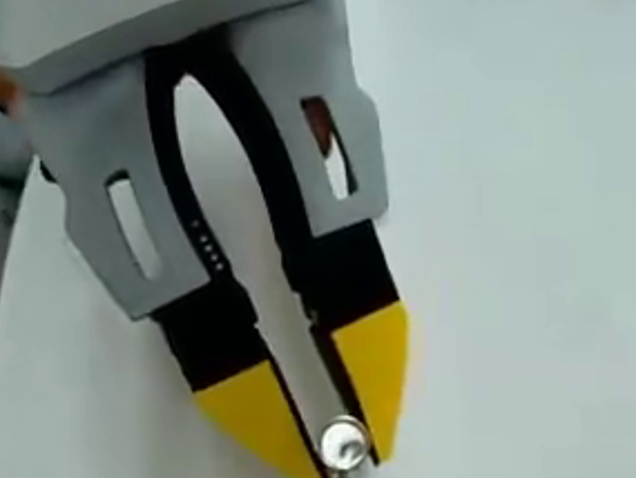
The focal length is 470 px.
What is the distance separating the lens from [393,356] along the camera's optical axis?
0.390 feet

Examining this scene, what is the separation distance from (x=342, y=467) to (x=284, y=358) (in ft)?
0.263

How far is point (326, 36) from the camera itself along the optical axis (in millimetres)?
107

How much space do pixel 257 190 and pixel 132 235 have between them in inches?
2.47

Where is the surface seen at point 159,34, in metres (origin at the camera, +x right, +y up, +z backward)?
(-0.032, 0.044, -0.088)

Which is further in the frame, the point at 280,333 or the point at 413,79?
the point at 413,79

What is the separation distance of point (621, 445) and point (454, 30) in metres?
0.269

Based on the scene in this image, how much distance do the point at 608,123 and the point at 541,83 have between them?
0.161 ft

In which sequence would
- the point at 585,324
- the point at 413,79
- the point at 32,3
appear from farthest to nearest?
1. the point at 413,79
2. the point at 585,324
3. the point at 32,3

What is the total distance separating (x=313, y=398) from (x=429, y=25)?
0.830 ft

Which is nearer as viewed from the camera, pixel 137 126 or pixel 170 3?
pixel 170 3

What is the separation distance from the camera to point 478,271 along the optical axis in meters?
0.201

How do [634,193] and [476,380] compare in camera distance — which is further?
[634,193]

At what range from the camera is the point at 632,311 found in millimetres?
191

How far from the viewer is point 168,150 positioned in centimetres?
10.9

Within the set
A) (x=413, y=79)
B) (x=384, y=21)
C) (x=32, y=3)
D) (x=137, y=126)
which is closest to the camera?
(x=32, y=3)

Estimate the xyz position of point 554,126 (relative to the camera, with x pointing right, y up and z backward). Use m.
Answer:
(0.136, 0.072, -0.249)

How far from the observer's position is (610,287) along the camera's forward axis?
19.7 centimetres

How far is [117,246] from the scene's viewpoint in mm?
102

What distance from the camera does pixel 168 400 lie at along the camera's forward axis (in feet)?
0.570

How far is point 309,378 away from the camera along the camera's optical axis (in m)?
0.178

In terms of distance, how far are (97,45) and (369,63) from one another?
21.4 centimetres

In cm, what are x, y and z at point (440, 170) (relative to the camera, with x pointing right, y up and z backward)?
(6.0, 3.5, -22.9)
